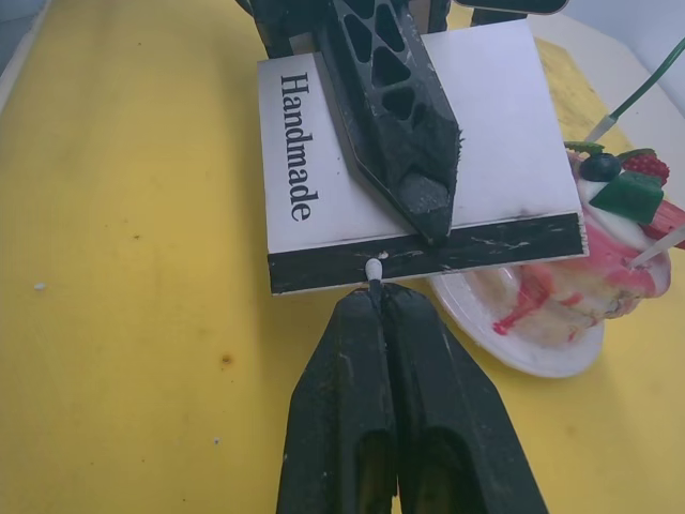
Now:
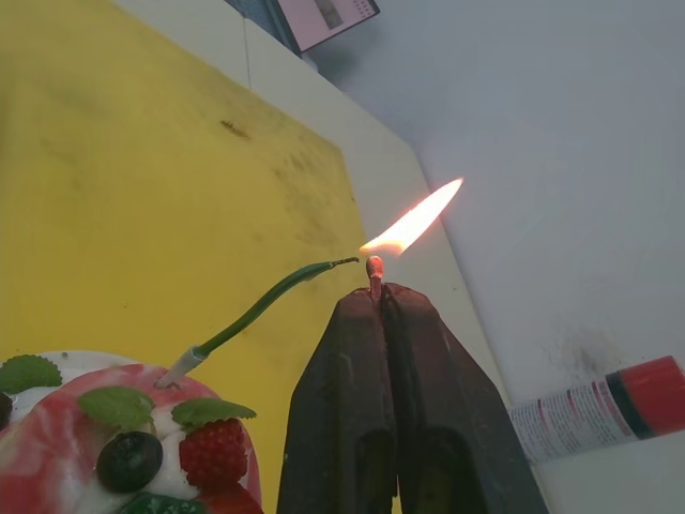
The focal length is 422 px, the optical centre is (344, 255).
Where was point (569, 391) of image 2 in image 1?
out of view
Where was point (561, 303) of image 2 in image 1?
out of view
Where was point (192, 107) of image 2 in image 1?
hidden
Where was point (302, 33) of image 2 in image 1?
out of view
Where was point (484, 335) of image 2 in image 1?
out of view
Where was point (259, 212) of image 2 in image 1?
hidden
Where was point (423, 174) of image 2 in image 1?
[648, 63]
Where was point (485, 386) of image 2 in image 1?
on the gripper
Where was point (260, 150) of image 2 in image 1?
hidden
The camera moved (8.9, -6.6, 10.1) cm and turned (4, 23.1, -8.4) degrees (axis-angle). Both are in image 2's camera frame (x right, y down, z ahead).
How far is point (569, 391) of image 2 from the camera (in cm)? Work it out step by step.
In image 1: out of view, so can't triangulate
Depth by eye ≈ 44.2 cm
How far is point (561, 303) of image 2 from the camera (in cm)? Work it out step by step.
In image 1: out of view, so can't triangulate
Depth by eye ≈ 56.7 cm
